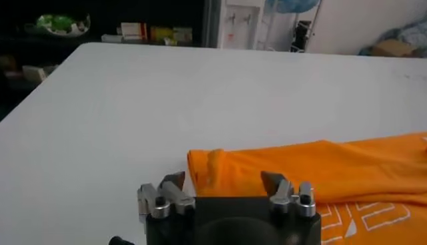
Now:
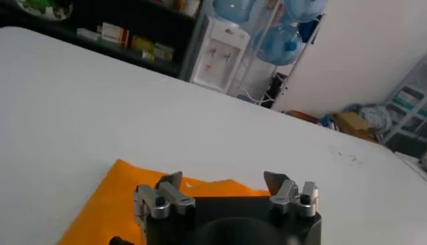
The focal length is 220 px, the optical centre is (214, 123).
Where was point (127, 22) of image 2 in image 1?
[141, 15]
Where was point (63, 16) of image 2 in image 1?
[85, 29]
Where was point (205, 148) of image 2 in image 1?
[289, 99]
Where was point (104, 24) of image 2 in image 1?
[122, 24]
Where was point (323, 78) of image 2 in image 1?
[350, 12]
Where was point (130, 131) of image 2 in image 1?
[225, 99]
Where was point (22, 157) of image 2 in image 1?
[170, 134]
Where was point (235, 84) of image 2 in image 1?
[261, 45]
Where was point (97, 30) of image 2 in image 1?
[118, 33]
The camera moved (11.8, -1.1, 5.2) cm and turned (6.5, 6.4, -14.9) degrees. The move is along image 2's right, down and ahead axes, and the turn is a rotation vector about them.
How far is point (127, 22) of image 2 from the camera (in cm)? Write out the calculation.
In image 1: (141, 15)
Lens distortion: small
Without the rotation = (141, 15) rotated by (-6.5, -6.4, 14.9) degrees = (145, 23)
Shift in x = 145 - 127 = 18 px
Pixels from centre = 145 - 214 = -69 px
Depth = (focal length · move right - pixels from centre · move ahead) / shift = (220 · 11.8 - (-69) · 5.2) / 18 = (2596 - (-358.8)) / 18 = 2954.8 / 18 = 164.2 cm
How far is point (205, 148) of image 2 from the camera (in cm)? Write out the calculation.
In image 1: (289, 99)
Lens distortion: small
Without the rotation = (289, 99) rotated by (-6.5, -6.4, 14.9) degrees = (263, 140)
Shift in x = 263 - 205 = 58 px
Pixels from centre = 263 - 214 = 49 px
Depth = (focal length · move right - pixels from centre · move ahead) / shift = (220 · 11.8 - 49 · 5.2) / 58 = (2596 - 254.8) / 58 = 2341.2 / 58 = 40.4 cm
